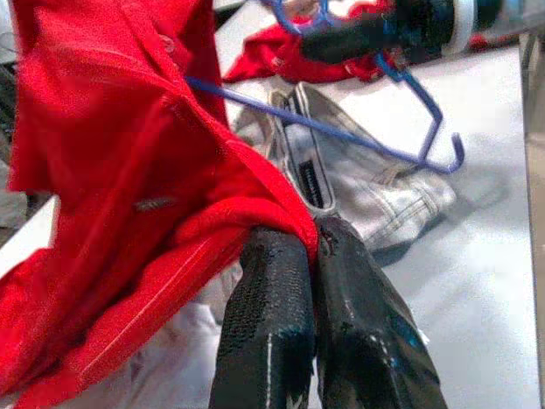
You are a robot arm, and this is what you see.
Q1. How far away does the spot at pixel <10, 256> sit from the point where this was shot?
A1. About 21.4 inches

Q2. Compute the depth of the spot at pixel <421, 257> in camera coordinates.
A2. About 12.1 inches

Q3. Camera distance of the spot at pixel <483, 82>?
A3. About 17.8 inches

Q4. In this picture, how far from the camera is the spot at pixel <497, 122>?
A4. About 15.5 inches

